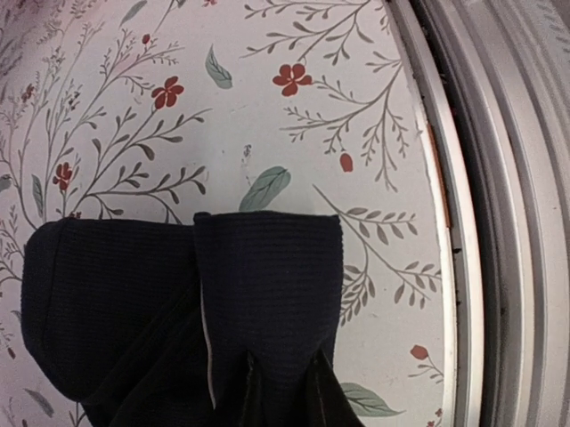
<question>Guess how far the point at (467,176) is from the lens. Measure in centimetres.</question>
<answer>14.1</answer>
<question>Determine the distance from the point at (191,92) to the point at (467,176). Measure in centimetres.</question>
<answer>14.9</answer>
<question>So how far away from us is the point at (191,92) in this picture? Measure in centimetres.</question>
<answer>13.8</answer>
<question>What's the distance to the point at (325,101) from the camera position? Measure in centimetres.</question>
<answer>13.2</answer>
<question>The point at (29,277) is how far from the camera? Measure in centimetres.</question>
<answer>10.2</answer>
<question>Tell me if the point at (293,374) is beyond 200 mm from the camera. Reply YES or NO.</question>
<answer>NO.</answer>
